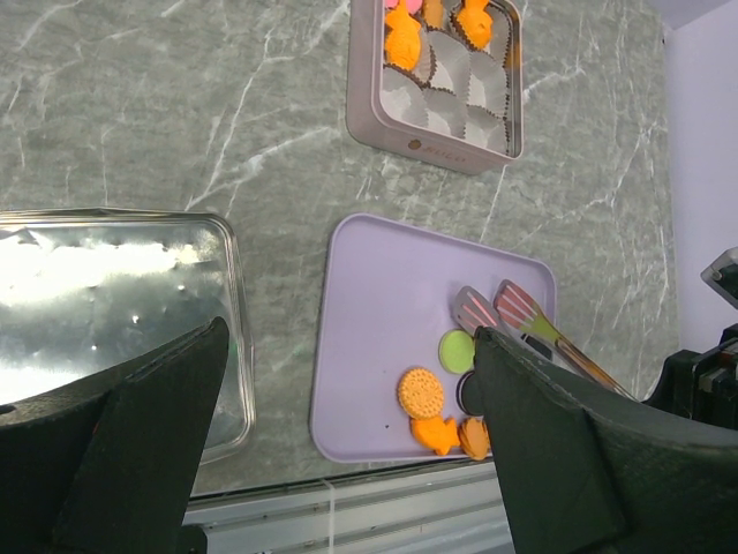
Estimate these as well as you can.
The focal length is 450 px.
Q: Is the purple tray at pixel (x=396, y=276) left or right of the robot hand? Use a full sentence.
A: To reach the purple tray at pixel (x=396, y=276), the hand has to go right.
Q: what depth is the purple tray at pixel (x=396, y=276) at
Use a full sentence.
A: The purple tray at pixel (x=396, y=276) sits 17.3 inches from the camera.
